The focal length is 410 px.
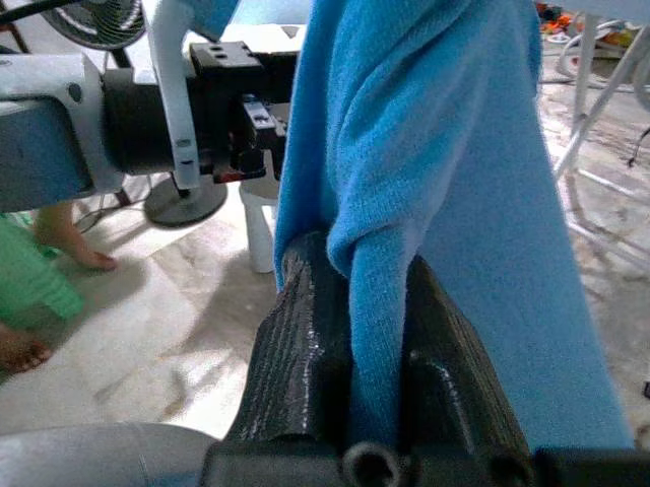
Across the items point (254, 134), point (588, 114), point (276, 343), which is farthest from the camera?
point (588, 114)

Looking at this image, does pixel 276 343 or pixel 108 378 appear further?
pixel 108 378

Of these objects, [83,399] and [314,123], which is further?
[83,399]

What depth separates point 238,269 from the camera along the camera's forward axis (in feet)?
3.757

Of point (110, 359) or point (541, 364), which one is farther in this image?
point (110, 359)

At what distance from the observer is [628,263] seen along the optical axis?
3.332 feet

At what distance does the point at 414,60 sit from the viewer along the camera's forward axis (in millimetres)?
69

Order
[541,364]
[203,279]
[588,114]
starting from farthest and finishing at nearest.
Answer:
[203,279], [588,114], [541,364]

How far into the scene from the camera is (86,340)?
3.461 feet

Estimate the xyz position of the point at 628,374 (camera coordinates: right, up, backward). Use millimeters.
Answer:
(642, -284, -863)

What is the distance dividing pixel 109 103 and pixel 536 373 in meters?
0.192

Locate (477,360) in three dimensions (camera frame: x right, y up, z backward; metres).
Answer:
(0.023, -0.018, -0.060)

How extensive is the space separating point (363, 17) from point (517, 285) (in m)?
0.088

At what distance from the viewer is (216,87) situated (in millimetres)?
176

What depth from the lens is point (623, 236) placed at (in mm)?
1077

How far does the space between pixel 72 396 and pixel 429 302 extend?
1131 millimetres

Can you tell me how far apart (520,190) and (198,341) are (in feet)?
3.275

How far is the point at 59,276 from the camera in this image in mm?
1079

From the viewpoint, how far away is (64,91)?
0.530ft

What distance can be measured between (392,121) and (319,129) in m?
0.021

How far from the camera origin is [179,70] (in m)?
0.166

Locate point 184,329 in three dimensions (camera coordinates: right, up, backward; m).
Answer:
(-0.349, -0.225, -1.039)

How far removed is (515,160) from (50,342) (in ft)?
4.093
